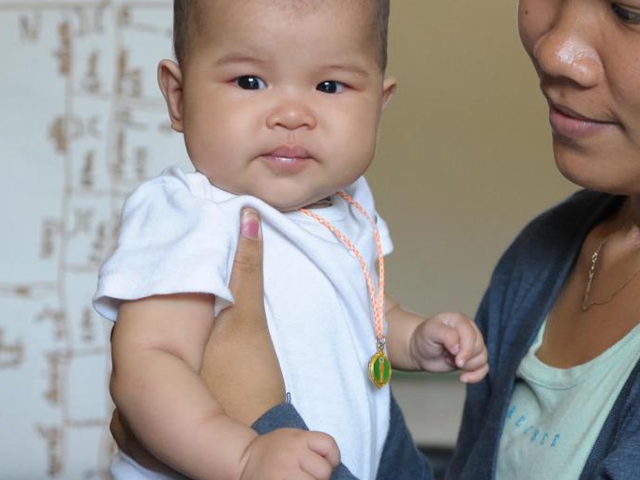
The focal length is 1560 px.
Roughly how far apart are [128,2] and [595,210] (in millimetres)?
1239

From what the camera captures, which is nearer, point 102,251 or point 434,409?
point 102,251

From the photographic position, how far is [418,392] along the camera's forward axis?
203 inches

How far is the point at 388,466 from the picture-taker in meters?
1.35

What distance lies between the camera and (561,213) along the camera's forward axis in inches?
56.9

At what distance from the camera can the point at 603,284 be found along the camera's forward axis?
1.29m

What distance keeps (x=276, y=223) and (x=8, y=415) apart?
1.32 meters

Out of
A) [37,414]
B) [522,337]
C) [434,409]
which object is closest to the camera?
[522,337]

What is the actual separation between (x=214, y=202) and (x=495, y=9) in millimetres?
4297

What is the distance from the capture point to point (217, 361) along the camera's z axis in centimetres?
116

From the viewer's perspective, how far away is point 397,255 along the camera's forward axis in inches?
209

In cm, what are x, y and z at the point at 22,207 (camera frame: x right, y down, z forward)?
(-47, -5, 247)

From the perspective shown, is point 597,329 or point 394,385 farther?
point 394,385

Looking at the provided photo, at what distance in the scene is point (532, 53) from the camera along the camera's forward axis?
1.15 meters

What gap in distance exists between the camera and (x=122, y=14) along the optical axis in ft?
8.10

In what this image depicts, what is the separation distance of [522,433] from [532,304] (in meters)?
0.19

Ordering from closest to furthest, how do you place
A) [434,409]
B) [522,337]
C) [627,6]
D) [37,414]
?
1. [627,6]
2. [522,337]
3. [37,414]
4. [434,409]

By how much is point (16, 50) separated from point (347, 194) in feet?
3.97

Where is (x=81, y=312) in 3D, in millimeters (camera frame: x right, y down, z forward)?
(-375, 114, 2464)

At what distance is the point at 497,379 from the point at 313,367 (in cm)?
18

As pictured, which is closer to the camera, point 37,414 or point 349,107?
point 349,107

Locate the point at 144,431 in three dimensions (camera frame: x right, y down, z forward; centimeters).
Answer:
(-13, 14, 114)

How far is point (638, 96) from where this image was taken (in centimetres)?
110
